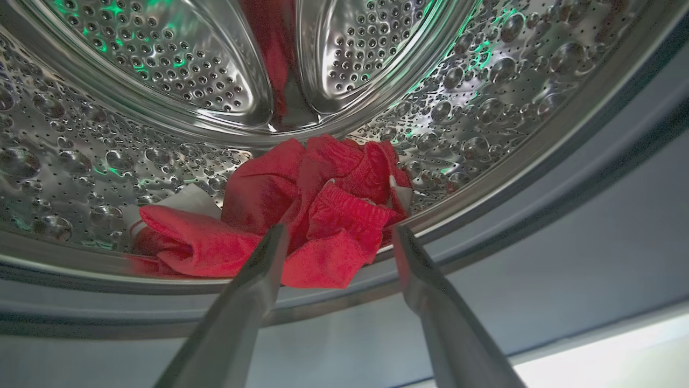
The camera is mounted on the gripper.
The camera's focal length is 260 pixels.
How much distance lies between the surface at (66, 71) and the surface at (74, 47), point to point?
A: 25mm
B: 13mm
A: 25mm
Say the depth of the surface at (79, 45).
A: 110mm
B: 52mm
C: 235mm
C: 235mm
What's the camera's distance to the surface at (66, 71)?
A: 142mm
B: 238mm
C: 398mm
B: 238mm
distance camera the surface at (74, 47)
A: 153mm
B: 235mm
C: 363mm
D: 99mm
B: 235mm
need distance the surface at (79, 45) to the surface at (56, 98)
A: 9mm
B: 56mm
C: 16mm
D: 30mm
B: 56mm
